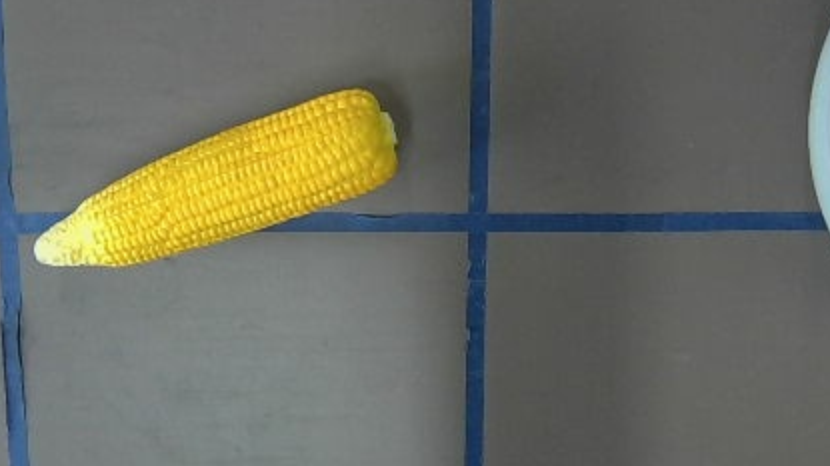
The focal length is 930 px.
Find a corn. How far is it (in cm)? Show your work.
Pixel: (319, 153)
Opposite edges: (34, 252), (392, 127)
Apparent span = √((392 − 34)² + (252 − 127)²) = 379 px
Real span ≈ 18.6 cm
Depth = focal length × real span ÷ apparent span = 930 × 18.6 ÷ 379 = 45.6 cm
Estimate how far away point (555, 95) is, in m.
0.469
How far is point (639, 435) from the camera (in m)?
0.497
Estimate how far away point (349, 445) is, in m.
0.492
